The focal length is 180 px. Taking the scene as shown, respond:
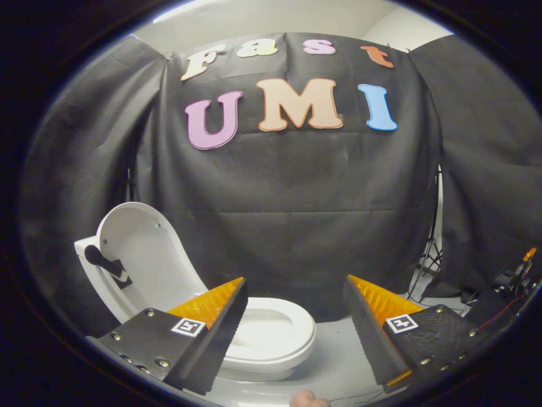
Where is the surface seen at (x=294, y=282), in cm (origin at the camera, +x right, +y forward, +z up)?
(10.2, 81.1, -43.7)

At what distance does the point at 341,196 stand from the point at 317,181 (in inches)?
5.04

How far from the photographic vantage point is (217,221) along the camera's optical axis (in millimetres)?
856

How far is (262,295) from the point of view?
856mm

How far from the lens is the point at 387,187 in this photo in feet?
2.245

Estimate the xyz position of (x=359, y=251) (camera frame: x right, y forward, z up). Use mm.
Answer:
(394, 741, -250)

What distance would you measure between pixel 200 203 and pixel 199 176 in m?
0.150

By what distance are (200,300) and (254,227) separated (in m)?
0.720

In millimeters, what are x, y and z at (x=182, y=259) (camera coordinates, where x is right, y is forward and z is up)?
(-337, 605, -228)

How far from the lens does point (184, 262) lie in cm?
61.0

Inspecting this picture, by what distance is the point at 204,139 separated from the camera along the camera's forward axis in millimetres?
835

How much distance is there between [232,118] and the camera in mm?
787

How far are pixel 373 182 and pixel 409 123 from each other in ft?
1.324

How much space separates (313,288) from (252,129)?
89.7 centimetres

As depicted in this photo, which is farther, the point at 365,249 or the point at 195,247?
the point at 195,247

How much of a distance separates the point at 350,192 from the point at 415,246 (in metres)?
0.519

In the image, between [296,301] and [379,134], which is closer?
[379,134]

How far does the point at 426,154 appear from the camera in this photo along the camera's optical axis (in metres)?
0.631

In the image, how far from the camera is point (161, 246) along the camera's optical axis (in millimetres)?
552

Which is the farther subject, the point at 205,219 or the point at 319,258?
the point at 205,219

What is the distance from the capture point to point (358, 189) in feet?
2.378
